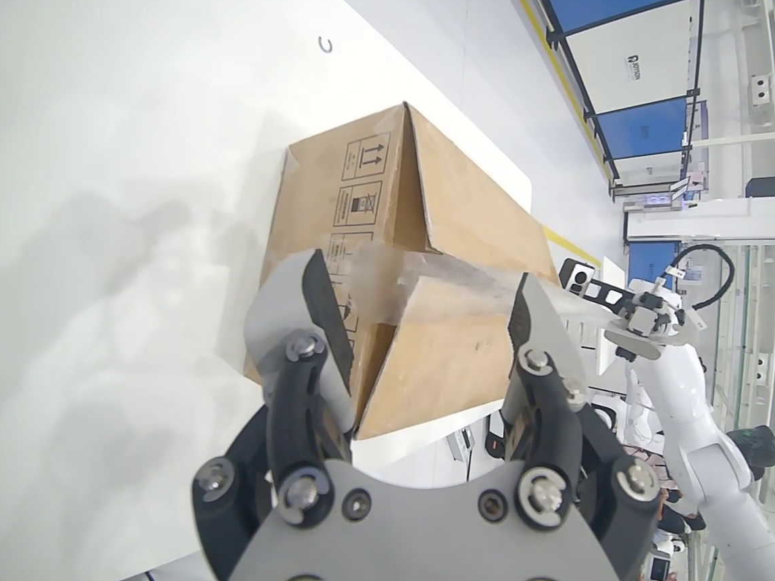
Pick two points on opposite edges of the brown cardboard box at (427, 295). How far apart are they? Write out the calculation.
True size ≈ 31.8 cm
Endpoints: (327, 132), (491, 400)
Apparent size = √((491 − 327)² + (400 − 132)²) = 314 px
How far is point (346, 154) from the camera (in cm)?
26.0
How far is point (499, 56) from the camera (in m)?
1.97
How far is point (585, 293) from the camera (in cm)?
45.3
